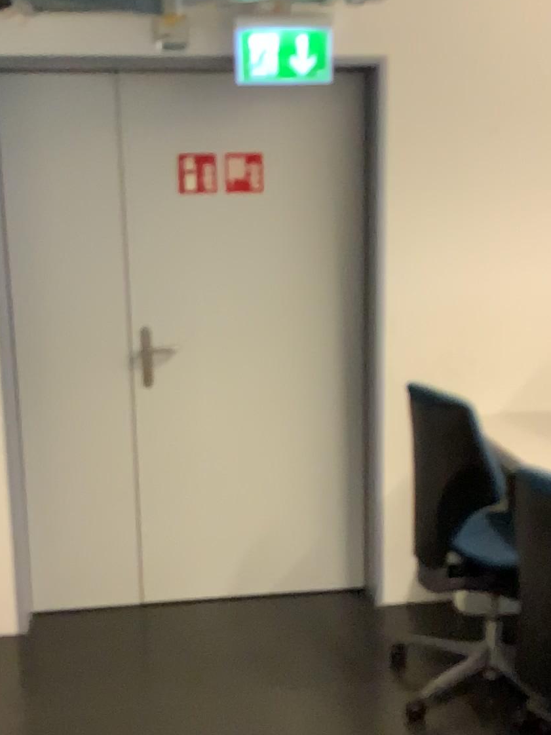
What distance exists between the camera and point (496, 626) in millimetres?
3529

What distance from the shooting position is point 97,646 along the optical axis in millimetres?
3608

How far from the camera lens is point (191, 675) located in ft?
11.0

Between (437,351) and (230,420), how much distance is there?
2.71ft

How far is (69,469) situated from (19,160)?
3.76 feet

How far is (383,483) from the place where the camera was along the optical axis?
3.98 meters

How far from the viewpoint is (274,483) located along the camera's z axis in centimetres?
402

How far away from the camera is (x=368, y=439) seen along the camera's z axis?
402cm

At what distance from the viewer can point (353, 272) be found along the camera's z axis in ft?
12.8

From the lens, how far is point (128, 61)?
11.9 feet

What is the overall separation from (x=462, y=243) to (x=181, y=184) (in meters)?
1.04

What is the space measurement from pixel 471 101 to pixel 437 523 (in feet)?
5.06

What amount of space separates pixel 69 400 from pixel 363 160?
142 cm

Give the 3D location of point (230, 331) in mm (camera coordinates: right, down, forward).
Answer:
(-168, -134, 3885)

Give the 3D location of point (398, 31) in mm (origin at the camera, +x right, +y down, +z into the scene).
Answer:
(424, -1160, 3586)

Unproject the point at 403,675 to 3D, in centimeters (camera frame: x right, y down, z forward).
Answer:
(41, 99, 326)

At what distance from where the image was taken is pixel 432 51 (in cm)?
362
